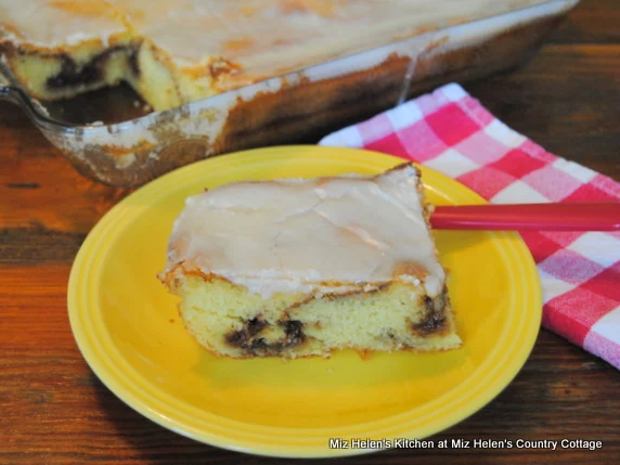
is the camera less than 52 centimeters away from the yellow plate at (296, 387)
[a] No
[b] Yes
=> b
